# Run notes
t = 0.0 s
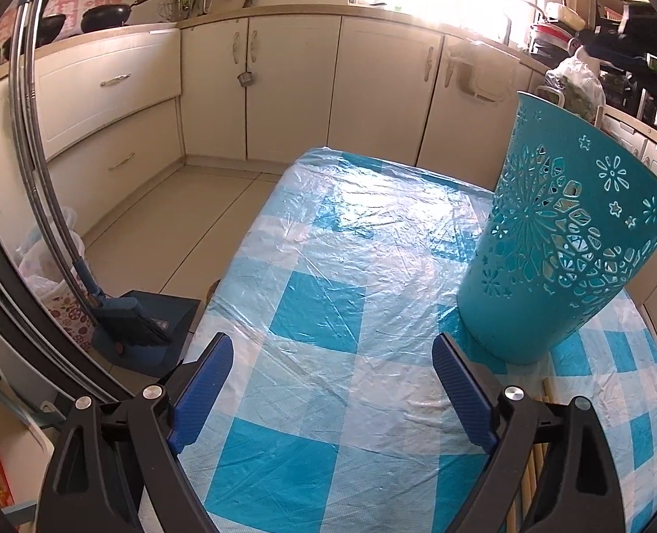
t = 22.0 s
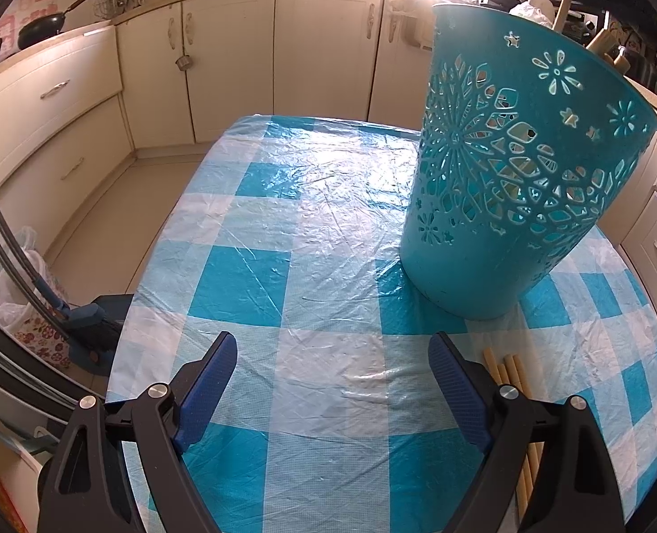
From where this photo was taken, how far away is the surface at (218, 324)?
About 0.141 meters.
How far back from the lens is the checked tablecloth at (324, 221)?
About 0.203 meters.
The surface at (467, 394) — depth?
About 0.074 meters.
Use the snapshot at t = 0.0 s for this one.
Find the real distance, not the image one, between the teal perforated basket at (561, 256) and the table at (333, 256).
About 0.162 meters.
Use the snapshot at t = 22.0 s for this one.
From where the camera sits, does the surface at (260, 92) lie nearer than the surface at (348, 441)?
No.
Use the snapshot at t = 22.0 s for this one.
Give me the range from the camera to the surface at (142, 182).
About 0.960 meters.
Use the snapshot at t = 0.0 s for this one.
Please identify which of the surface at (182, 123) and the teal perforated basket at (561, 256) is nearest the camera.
The teal perforated basket at (561, 256).
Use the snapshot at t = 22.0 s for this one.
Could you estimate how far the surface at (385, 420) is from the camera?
About 0.115 meters.
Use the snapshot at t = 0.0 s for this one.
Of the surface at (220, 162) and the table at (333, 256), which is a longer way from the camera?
The surface at (220, 162).
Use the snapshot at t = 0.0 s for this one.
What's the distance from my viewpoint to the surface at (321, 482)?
About 0.102 meters.
